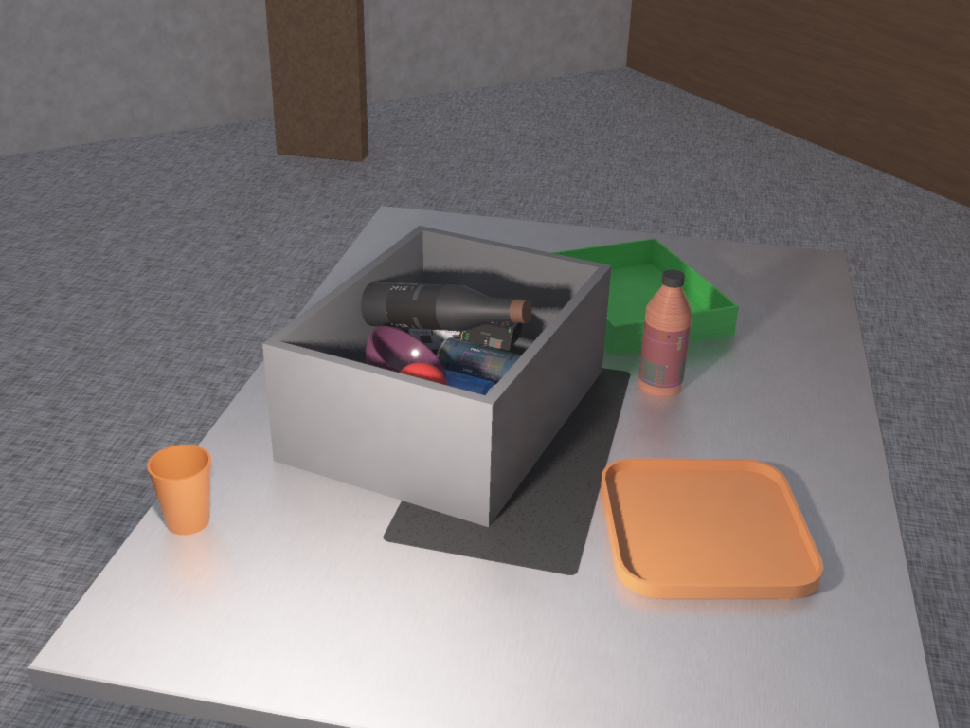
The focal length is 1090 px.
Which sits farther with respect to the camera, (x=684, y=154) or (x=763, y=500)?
(x=684, y=154)

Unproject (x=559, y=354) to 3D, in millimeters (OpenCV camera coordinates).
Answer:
(94, -13, 1371)

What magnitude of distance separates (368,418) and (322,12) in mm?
3063

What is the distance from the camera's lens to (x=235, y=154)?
4.29 metres

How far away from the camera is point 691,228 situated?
3.75 metres

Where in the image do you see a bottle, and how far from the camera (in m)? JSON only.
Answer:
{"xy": [437, 307], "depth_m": 1.400}

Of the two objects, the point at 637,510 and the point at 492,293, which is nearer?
the point at 637,510

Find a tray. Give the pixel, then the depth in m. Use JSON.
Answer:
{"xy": [708, 530], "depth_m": 1.271}

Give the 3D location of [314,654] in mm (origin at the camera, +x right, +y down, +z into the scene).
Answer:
(-171, 292, 1092)

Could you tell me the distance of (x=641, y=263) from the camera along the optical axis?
1897mm

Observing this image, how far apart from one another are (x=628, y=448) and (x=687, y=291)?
18.58 inches

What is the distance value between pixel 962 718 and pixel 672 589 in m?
1.05

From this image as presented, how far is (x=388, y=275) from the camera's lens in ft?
4.99

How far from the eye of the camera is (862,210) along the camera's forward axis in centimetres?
393.1

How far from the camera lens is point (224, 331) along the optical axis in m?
3.05

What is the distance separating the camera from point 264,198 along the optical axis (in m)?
3.90

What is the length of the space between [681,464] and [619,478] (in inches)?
3.27

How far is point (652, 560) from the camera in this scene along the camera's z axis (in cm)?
122.2
